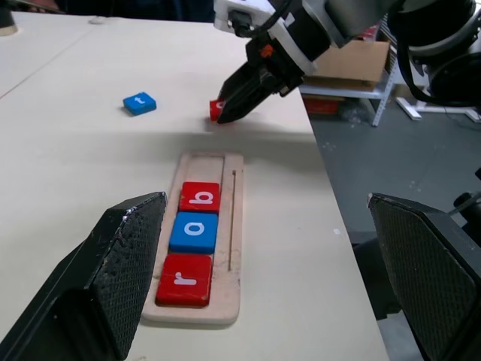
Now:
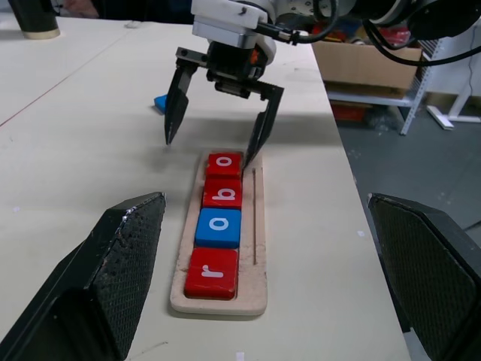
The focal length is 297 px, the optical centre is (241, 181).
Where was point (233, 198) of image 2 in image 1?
[210, 201]
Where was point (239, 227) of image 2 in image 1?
[215, 232]
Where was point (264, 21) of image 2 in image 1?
moved
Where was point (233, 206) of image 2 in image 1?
[210, 210]
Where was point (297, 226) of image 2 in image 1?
[274, 227]
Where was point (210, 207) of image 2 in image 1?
[187, 212]
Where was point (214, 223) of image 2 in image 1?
[189, 228]
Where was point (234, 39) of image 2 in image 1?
moved
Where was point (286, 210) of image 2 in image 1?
[262, 212]
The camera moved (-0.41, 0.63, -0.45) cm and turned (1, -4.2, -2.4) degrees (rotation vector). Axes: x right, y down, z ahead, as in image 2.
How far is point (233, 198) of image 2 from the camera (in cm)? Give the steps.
Match in image 1: (210, 201)
Lens distortion: small
Corrected for the turn = (210, 201) rotated by (-1, 4.2, 2.4) degrees = (231, 205)
Shift in y = 205 − 198 = 7 px, too small to triangulate
Depth by eye ≈ 25.0 cm
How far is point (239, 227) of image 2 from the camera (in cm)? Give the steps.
Match in image 1: (215, 232)
Lens distortion: small
Corrected for the turn = (215, 232) rotated by (-1, 4.2, 2.4) degrees = (235, 236)
Shift in y = 236 − 227 = 9 px, too small to triangulate
Depth by eye ≈ 22.6 cm
